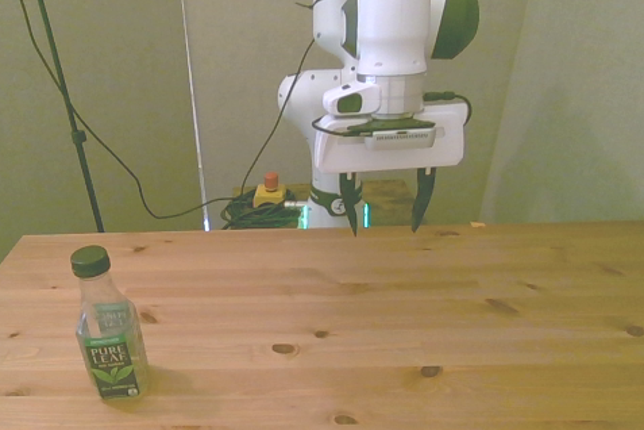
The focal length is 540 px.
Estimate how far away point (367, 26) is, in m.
0.633
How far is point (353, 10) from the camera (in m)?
0.674
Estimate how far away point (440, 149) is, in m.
0.707
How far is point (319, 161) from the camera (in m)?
0.712
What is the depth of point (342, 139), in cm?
70.4
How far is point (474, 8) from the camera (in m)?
0.693
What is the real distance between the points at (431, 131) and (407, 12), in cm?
15.5
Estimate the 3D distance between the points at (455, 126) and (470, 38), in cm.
12.7
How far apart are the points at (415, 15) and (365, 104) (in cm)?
11.1
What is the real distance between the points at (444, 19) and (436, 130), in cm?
14.0
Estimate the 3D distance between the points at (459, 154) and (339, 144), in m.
0.161
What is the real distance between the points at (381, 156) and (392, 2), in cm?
18.5
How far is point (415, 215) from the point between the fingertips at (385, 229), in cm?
4.6
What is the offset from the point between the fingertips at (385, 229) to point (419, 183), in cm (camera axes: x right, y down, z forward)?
3.6, -6.0, -4.3
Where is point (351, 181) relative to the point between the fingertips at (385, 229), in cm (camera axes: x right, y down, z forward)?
-5.7, -6.1, -4.5
